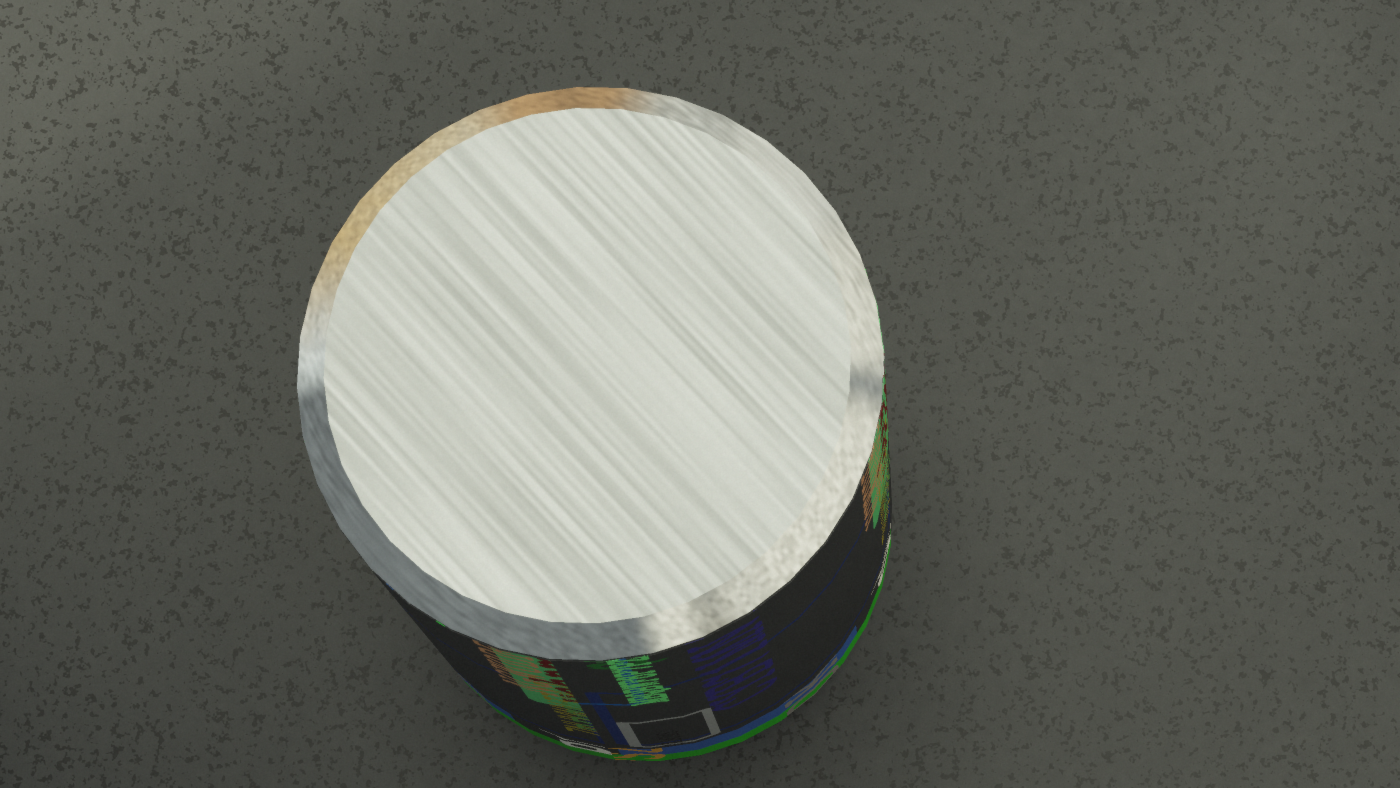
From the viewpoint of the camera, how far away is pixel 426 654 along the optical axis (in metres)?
0.578

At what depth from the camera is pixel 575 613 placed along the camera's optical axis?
0.466 meters

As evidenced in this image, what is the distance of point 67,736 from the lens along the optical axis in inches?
22.77

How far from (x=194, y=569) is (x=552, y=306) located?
0.129 meters

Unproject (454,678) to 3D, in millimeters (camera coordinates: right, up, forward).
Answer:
(-37, -43, 577)

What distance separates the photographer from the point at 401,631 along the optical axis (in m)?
0.579

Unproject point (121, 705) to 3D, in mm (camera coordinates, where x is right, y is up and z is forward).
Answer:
(-88, -48, 579)

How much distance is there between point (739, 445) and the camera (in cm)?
46.9

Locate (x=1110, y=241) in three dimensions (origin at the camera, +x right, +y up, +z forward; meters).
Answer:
(0.063, 0.024, 0.586)

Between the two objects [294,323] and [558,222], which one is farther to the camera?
[294,323]

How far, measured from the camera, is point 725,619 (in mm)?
468

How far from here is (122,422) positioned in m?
0.589

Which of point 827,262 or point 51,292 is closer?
point 827,262

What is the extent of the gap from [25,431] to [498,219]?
140 mm

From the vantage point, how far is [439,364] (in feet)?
1.555

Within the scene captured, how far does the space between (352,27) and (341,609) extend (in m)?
0.093

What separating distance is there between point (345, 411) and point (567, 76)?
0.136 meters

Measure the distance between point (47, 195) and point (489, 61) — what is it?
7.3 cm

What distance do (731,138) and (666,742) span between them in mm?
108

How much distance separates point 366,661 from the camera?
578 mm

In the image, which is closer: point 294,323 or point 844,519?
point 844,519
